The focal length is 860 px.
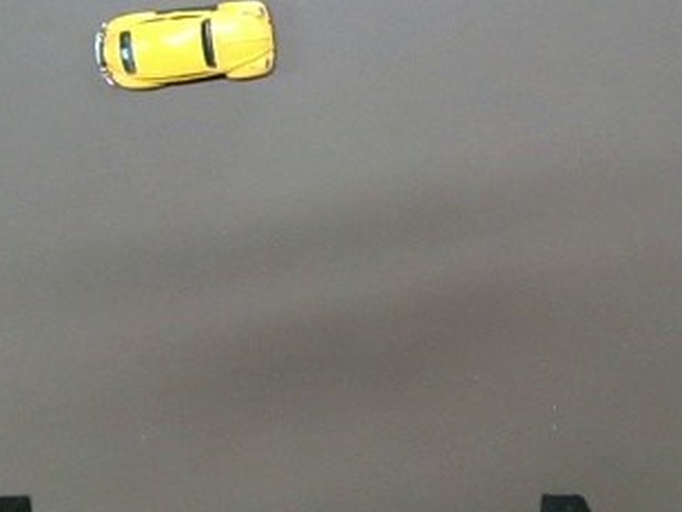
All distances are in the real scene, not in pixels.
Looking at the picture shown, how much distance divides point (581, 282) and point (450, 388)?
0.384 ft

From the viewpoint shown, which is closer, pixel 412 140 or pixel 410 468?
pixel 412 140

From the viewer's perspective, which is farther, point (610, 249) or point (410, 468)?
point (410, 468)

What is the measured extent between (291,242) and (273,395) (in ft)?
0.363

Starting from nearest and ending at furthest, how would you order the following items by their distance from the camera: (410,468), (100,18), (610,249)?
(100,18) < (610,249) < (410,468)

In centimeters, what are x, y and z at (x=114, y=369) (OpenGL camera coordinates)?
(-15.7, -7.7, -60.0)

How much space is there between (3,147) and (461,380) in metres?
0.348

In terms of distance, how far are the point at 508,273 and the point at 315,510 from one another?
22.0 centimetres

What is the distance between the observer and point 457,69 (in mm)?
552

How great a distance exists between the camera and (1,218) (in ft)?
1.869

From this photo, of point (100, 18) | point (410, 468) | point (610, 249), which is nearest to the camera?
point (100, 18)

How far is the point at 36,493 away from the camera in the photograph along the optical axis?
0.623 m

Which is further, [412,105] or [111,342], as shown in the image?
[111,342]

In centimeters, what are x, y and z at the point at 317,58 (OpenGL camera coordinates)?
(-1.5, 12.8, -54.8)

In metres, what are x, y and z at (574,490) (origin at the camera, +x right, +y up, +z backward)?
(0.169, -0.169, -0.635)

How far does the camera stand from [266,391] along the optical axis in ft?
1.995

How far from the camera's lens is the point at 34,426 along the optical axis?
2.001 feet

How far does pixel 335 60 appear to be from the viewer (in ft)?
1.800

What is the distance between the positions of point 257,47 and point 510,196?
194 mm

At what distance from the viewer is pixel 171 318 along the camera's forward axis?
23.29 inches

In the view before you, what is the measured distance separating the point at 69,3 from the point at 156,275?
0.612 ft

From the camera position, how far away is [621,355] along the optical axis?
60.9 cm

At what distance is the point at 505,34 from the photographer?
1.793ft
